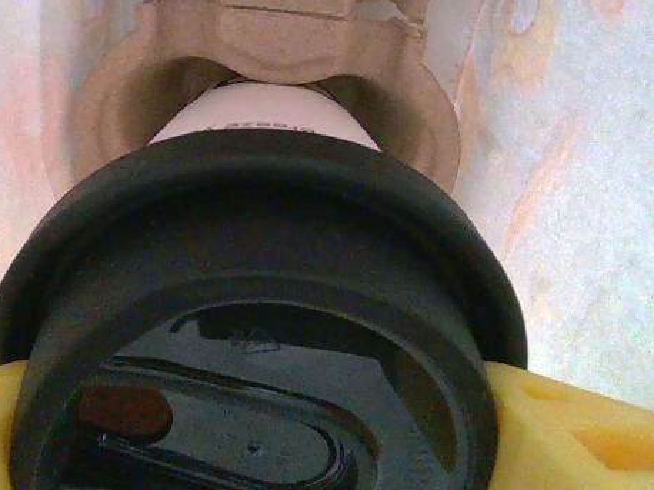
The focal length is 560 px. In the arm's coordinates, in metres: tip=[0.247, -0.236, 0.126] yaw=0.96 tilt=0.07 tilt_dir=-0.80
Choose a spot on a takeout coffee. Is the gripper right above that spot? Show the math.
Takeout coffee: pixel (257, 312)
Spot straight below the gripper: (257, 390)
Offset right in the image ~ 0.001 m
Offset up in the image ~ 0.026 m
Image right, in the arm's axes = (cos(yaw), sin(yaw)) = (cos(0.96), sin(0.96)) = (0.574, 0.819)
Image up, in the arm's axes = (-sin(yaw), cos(yaw)) = (-0.819, 0.574)
Move = offset right * image right + offset up * image up = 0.001 * (0.574, 0.819) + 0.026 * (-0.819, 0.574) = (-0.021, 0.016) m
Target = tip + move = (0.247, -0.236) + (-0.021, 0.016) = (0.226, -0.220) m
Distance to move = sqrt((-0.021)**2 + 0.016**2) = 0.026 m
Lined up (within 0.02 m)? 0.026 >= 0.02, so no
